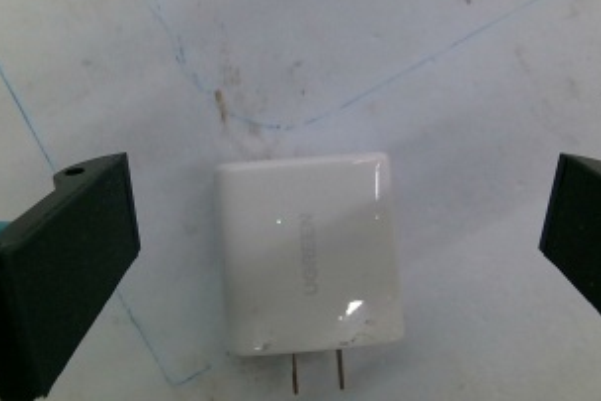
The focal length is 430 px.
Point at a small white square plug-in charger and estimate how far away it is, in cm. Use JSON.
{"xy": [305, 208], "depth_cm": 10.8}
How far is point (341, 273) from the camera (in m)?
0.106
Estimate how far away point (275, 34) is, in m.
0.137
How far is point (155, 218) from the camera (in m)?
0.133
